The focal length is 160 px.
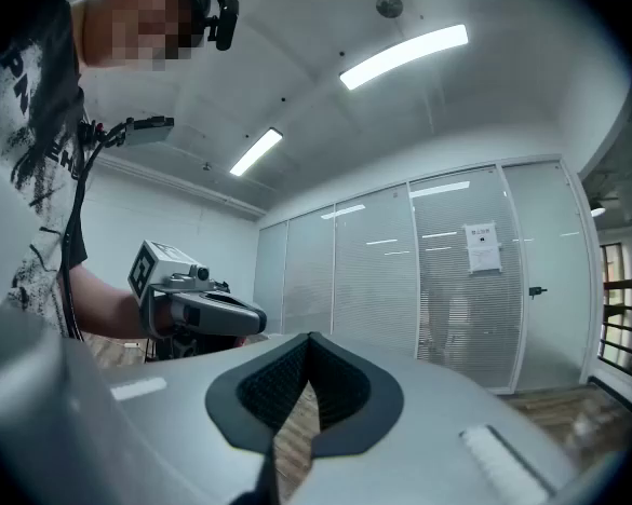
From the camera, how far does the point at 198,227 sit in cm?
270.0

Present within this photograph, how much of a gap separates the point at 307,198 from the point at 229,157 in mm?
1770

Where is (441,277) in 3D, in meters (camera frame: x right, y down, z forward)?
(1.247, 0.247, 1.395)

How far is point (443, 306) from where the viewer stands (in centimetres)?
133.1

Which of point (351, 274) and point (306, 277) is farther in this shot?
point (306, 277)

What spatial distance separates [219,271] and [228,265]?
20.3 centimetres

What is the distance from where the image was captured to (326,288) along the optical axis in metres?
2.210

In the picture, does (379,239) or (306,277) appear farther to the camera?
(306,277)

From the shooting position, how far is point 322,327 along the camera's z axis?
2.145 meters

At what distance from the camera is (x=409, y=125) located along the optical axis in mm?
1757

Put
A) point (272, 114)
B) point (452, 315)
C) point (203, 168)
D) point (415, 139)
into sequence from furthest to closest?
point (203, 168), point (272, 114), point (415, 139), point (452, 315)

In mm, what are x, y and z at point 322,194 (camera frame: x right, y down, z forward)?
(106, -931, 2554)

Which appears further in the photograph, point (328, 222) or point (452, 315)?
point (328, 222)

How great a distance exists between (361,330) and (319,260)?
1.115 metres

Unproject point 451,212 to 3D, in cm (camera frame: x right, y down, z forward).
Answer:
(140.3, -42.6, 140.8)

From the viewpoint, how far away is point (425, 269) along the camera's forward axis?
1.511 m

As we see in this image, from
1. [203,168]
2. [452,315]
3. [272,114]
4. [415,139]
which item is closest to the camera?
[452,315]

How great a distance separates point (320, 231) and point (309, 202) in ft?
2.029

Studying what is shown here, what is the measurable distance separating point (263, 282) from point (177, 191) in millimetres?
2467

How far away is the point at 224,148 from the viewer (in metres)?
2.478

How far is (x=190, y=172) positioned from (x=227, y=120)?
4.463ft

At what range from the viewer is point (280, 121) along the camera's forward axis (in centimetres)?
211.5

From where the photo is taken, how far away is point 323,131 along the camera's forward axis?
2261 mm
